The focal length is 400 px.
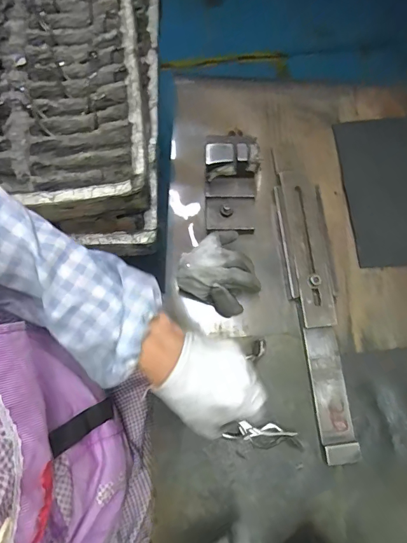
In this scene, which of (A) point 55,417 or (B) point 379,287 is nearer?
(A) point 55,417

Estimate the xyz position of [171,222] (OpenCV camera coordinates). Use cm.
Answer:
(-4.2, -6.5, 52.9)

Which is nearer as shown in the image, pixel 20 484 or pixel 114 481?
pixel 20 484

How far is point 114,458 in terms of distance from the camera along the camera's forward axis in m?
0.449

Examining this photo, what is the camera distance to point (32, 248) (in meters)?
0.330

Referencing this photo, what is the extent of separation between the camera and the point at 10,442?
252mm

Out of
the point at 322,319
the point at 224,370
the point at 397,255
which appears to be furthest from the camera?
the point at 397,255

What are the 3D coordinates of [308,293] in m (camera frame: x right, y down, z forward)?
(0.127, 0.027, 0.487)

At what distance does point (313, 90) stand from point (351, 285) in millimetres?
301

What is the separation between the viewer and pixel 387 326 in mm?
509

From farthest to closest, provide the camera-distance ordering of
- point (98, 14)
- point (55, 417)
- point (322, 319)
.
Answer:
1. point (98, 14)
2. point (322, 319)
3. point (55, 417)

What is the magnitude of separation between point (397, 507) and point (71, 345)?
0.395 metres

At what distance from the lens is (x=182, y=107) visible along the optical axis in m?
0.576

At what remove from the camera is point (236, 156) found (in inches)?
18.50

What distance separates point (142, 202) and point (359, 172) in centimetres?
31.6

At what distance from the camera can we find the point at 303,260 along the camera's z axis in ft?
1.629

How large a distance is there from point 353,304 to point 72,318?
13.58 inches

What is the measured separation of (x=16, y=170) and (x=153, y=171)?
218mm

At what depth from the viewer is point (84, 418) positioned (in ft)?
1.412

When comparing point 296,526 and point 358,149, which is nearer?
point 296,526

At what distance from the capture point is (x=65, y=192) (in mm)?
574

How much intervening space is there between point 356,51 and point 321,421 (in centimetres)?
168.6

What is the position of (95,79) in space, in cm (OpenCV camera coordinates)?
(-17.7, -31.7, 66.2)
